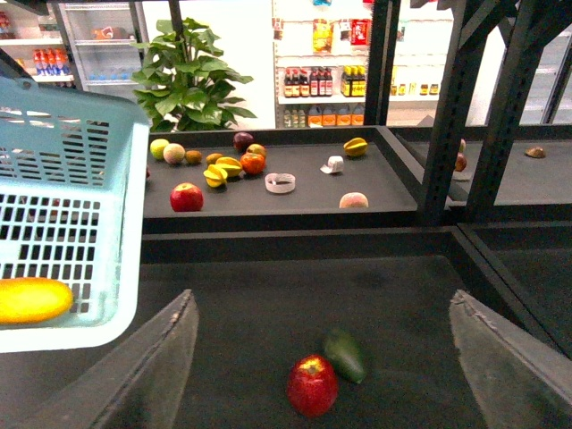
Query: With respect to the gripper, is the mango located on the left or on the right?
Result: Left.
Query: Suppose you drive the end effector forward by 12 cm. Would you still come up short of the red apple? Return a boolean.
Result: True
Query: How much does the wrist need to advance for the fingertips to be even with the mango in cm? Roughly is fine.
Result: 24 cm.
